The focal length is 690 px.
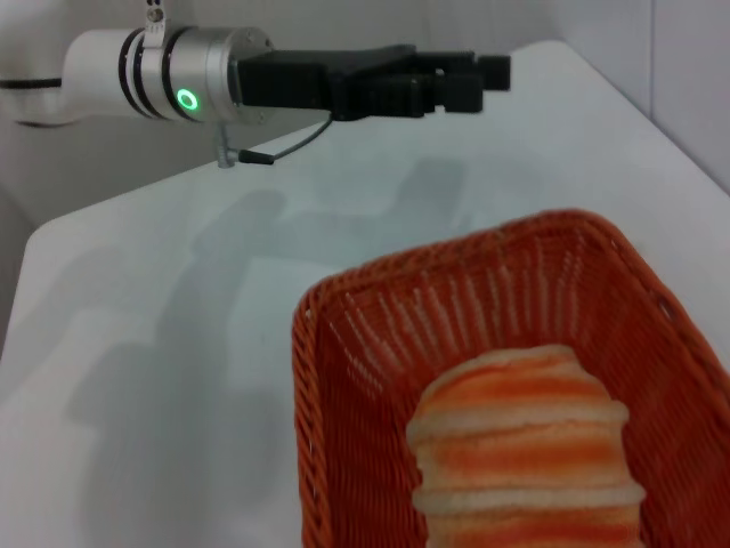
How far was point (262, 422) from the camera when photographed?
56.1 centimetres

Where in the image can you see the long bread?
(519,449)

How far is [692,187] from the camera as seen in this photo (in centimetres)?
62.1

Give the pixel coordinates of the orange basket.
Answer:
[306, 378]

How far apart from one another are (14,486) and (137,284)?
228 mm

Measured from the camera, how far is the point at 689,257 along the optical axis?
1.858 feet

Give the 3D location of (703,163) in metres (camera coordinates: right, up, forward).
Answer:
(0.305, 0.103, 0.645)

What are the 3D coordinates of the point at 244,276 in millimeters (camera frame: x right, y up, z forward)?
(-128, -1, 689)

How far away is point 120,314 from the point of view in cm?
69.4

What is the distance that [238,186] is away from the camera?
80.2 cm

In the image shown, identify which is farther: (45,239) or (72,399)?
(45,239)

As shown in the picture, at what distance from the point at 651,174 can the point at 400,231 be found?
0.783 feet

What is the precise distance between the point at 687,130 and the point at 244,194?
463mm

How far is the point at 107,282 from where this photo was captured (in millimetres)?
735

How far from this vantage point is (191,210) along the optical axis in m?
0.792

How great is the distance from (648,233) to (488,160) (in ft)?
0.621

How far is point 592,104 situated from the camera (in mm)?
744

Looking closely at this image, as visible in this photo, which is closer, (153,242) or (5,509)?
(5,509)
